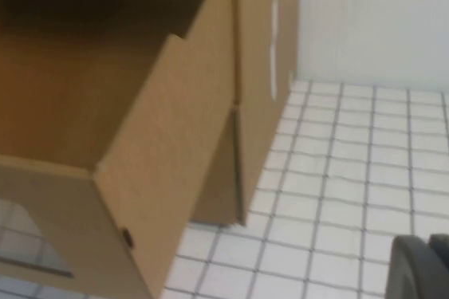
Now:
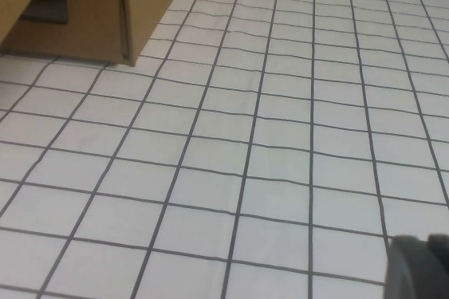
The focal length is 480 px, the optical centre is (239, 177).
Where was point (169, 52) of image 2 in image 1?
[275, 207]
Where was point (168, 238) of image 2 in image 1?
out of view
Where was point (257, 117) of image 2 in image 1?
[362, 291]
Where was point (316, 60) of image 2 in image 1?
[415, 211]
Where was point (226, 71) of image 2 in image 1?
[329, 229]
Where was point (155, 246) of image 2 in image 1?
out of view
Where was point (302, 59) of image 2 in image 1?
[401, 211]
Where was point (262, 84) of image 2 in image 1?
[364, 247]
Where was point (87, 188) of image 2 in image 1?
out of view
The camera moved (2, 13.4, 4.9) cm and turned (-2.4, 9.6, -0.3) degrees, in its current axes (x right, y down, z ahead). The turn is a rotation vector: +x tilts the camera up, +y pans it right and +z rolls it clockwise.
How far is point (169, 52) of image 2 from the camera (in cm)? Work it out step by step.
In image 1: (275, 207)
Lens distortion: small
Corrected for the turn = (275, 207) rotated by (2.4, -9.6, 0.3) degrees = (194, 187)
Disparity in y = 187 − 52 = 135 px
Pixels from centre = 187 − 177 = 10 px
Depth = (focal length × move down − pixels from centre × move ahead) ÷ disparity = (480 × 13.4 − 10 × 4.9) ÷ 135 = (6432 − 49) ÷ 135 = 6383 ÷ 135 = 47.3 cm
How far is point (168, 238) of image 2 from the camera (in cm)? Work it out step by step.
In image 1: out of view, so can't triangulate
Estimated depth ≈ 29.4 cm
